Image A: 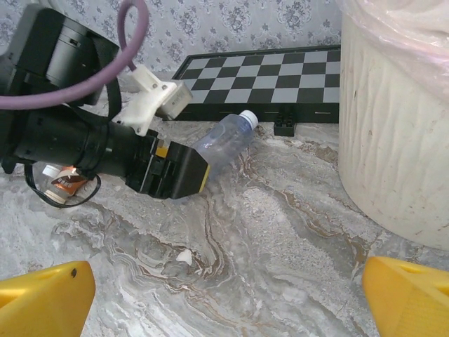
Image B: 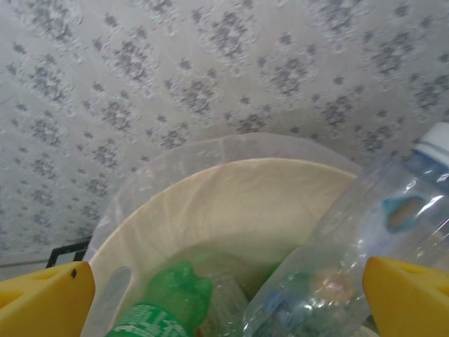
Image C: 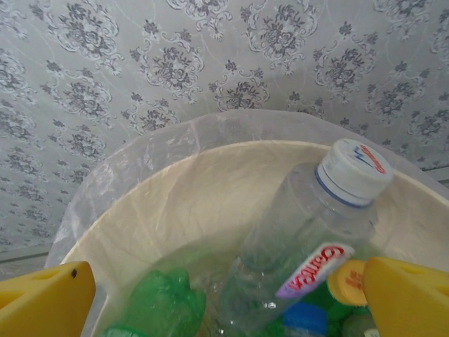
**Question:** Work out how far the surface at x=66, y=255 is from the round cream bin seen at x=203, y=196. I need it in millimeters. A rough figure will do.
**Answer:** 105 mm

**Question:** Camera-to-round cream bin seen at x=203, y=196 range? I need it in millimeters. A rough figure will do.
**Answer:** 225 mm

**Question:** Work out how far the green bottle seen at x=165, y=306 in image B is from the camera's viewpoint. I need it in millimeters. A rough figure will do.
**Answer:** 229 mm

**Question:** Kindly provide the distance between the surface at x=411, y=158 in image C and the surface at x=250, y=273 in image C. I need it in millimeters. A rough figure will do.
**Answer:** 376 mm

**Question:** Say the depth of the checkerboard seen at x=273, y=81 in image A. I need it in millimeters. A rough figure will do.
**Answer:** 476 mm

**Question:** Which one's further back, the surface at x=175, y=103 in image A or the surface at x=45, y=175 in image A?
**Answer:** the surface at x=45, y=175 in image A

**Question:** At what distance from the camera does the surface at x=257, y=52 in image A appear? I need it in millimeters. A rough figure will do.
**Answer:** 559 mm

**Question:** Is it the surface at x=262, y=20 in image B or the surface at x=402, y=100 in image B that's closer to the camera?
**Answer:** the surface at x=262, y=20 in image B

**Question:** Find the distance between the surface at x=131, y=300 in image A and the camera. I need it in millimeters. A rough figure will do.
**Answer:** 312 mm

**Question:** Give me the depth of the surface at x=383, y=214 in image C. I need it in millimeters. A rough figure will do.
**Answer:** 170 mm

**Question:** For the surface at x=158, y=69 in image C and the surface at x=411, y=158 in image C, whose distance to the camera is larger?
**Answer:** the surface at x=411, y=158 in image C

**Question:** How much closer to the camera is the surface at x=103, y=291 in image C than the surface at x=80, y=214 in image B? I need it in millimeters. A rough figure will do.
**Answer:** 334 mm

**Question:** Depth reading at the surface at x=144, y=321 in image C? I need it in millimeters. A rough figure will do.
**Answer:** 192 mm

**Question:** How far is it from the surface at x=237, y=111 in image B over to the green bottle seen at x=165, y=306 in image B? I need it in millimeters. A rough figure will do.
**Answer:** 245 mm

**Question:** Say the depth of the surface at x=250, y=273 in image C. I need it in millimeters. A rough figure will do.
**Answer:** 184 mm

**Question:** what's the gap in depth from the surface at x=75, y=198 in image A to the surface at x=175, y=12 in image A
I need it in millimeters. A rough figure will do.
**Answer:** 143 mm

